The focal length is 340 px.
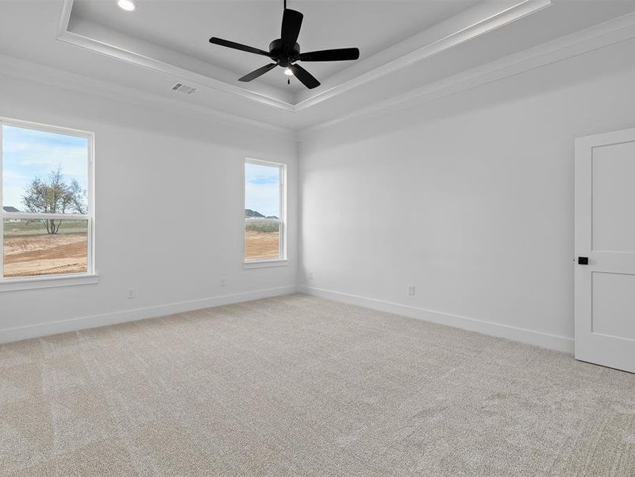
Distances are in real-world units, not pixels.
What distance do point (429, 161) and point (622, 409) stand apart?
3052mm

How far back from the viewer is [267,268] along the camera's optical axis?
19.1 feet

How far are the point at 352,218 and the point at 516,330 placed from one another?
2.64m

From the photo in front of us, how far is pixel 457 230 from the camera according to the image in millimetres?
4226

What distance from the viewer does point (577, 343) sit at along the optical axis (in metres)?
3.20

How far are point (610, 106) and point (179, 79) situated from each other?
4353 millimetres

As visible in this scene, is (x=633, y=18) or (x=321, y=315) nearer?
(x=633, y=18)

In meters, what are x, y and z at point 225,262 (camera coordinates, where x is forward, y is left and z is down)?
(5.27, 1.42, 0.37)

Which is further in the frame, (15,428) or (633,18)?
(633,18)

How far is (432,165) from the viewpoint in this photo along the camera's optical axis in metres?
4.44

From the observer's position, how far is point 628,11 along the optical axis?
2941mm

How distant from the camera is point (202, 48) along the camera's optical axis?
387 centimetres

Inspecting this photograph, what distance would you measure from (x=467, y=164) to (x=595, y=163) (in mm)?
1242

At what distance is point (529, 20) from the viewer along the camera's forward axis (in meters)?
3.00

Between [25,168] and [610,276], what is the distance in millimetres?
5852

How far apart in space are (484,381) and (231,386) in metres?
1.96

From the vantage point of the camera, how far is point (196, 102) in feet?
15.5

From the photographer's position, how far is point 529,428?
6.85ft

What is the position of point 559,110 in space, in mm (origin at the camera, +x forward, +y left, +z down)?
(3433, -2342, -1246)

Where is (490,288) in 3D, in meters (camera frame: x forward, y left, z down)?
(3.95, -1.94, 0.56)

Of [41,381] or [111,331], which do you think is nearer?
[41,381]

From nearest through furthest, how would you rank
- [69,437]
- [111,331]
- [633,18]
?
[69,437], [633,18], [111,331]

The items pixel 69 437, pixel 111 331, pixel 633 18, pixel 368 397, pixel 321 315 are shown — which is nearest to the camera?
pixel 69 437
